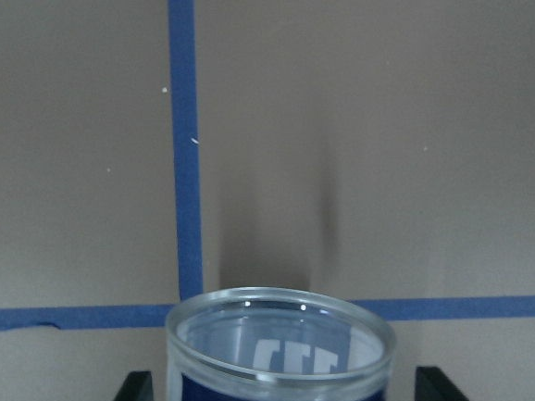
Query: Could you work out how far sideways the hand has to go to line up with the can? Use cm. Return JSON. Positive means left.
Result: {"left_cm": -0.2}
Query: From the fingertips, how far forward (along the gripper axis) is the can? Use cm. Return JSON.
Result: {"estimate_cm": 2.1}
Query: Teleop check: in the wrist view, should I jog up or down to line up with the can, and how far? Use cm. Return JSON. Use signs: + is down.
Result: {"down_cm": -0.7}
